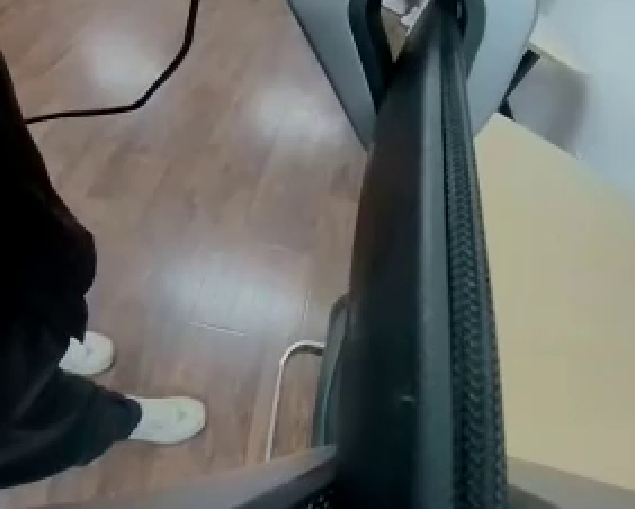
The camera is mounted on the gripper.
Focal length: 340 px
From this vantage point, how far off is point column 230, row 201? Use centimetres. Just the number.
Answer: 124
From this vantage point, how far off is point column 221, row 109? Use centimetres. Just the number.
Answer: 146
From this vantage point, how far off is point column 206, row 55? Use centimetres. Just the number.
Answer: 163
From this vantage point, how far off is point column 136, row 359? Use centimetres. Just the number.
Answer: 92
